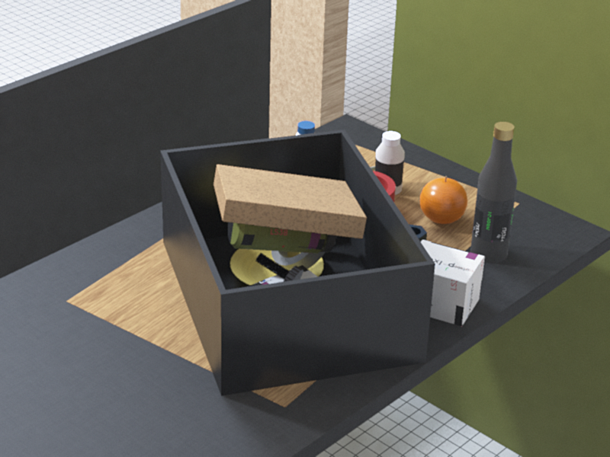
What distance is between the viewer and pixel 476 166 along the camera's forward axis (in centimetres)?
258.2

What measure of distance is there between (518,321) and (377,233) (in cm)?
73.0

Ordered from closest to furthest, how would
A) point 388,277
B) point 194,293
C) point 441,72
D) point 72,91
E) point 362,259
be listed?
point 388,277
point 194,293
point 362,259
point 72,91
point 441,72

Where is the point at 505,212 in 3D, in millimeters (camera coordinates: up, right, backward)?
(26, 313, -2090)

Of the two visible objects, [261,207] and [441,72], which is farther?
[441,72]

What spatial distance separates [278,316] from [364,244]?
0.34 meters

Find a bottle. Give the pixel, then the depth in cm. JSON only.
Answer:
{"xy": [391, 158], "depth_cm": 226.9}

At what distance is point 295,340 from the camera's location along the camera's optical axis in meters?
1.82

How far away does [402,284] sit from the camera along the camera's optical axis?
1.82 metres

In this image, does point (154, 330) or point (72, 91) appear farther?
point (72, 91)

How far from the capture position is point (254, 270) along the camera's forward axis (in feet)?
6.85

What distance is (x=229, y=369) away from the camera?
5.960ft

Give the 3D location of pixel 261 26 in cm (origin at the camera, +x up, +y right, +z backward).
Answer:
(39.6, -8.6, -261.6)

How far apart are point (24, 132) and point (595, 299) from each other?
3.566 ft

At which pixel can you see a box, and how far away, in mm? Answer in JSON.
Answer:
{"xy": [287, 202], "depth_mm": 1893}

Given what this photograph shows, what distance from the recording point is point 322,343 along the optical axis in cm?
183.9

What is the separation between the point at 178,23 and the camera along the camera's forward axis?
245.9 centimetres

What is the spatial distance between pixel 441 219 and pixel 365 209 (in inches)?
7.52

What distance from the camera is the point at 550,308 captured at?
2587mm
